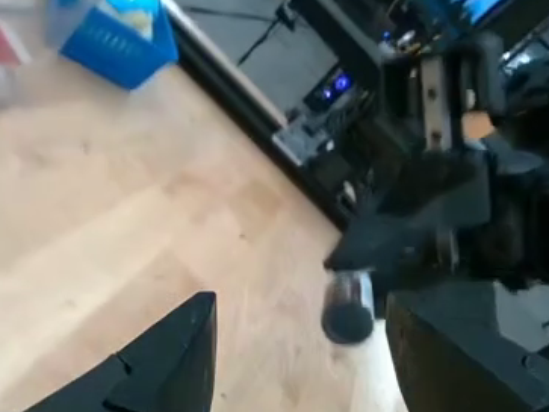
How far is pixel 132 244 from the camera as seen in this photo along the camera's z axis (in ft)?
1.056

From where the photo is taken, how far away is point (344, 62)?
3.284 feet

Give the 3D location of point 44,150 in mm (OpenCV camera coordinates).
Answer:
(-154, -37, 321)

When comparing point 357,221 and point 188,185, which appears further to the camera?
point 188,185

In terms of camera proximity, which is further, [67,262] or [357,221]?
[67,262]

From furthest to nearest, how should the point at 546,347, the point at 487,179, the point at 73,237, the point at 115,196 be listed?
the point at 546,347 > the point at 115,196 > the point at 73,237 > the point at 487,179

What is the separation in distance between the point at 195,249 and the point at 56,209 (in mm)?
110

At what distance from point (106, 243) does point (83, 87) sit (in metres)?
0.170

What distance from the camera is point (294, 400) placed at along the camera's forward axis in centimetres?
33.5

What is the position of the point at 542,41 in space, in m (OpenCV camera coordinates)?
(0.258, -0.158, 0.485)

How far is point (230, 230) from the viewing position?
424 millimetres

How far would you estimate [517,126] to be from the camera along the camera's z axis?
0.305m

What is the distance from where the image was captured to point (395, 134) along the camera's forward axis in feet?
1.935

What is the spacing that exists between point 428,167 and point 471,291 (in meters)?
0.061

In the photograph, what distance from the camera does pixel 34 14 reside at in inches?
16.93

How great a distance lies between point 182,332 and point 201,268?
281 mm

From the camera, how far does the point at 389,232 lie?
20.8 centimetres

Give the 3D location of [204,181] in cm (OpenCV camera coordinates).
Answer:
(-6.4, -2.3, 44.8)

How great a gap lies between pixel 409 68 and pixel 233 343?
203 millimetres

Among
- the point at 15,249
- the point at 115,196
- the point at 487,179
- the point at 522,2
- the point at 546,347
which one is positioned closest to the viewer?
the point at 487,179

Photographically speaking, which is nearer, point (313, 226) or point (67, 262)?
point (67, 262)

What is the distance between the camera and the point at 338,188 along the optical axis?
24.00 inches

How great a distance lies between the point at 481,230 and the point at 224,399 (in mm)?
173
